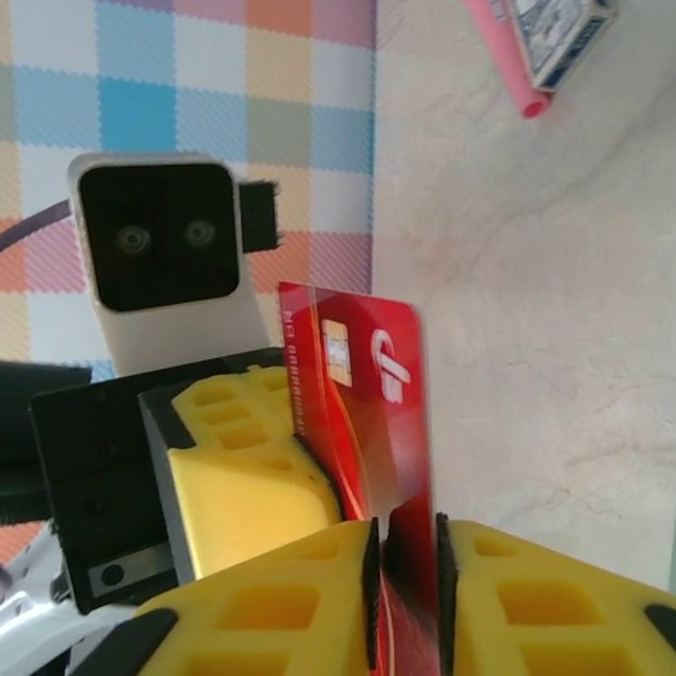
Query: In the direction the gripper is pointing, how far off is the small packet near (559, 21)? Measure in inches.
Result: 13.6 in
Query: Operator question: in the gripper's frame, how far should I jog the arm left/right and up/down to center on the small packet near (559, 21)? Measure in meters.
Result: 0.103 m to the right, 0.101 m up
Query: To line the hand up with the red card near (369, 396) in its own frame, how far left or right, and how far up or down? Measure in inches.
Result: 0.2 in to the left, 1.0 in up
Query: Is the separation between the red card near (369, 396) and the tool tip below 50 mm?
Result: yes
